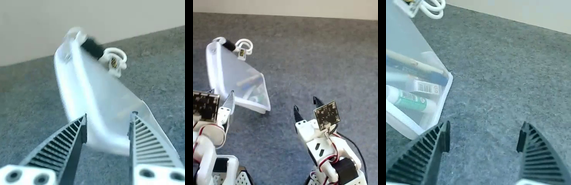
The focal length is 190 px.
Camera-wise, pixel (x=436, y=117) or pixel (x=455, y=52), which is closer?
Answer:
pixel (x=436, y=117)
Camera-wise, pixel (x=452, y=121) or pixel (x=521, y=68), which is closer?
Answer:
pixel (x=452, y=121)
Given pixel (x=496, y=72) and pixel (x=557, y=50), return the one farther from the camera.
Answer:
pixel (x=557, y=50)
